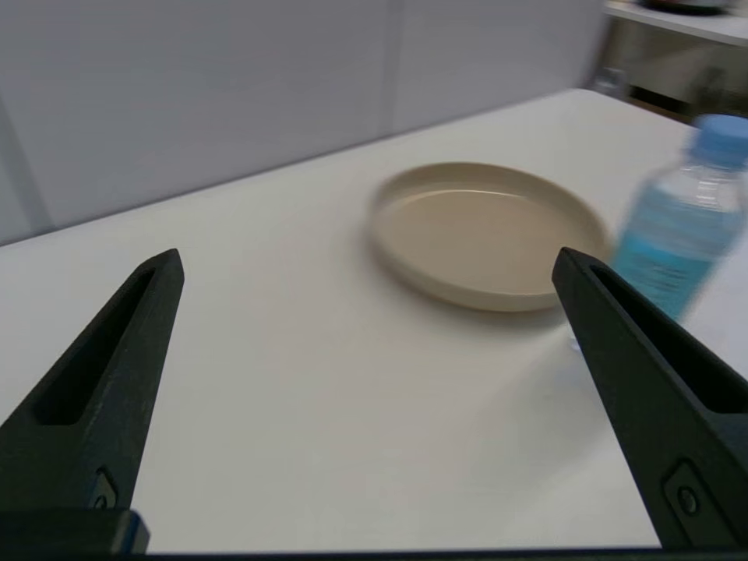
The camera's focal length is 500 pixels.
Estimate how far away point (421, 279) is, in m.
0.395
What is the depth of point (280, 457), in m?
0.307
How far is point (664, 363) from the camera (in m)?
0.084
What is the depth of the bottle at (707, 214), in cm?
27.4
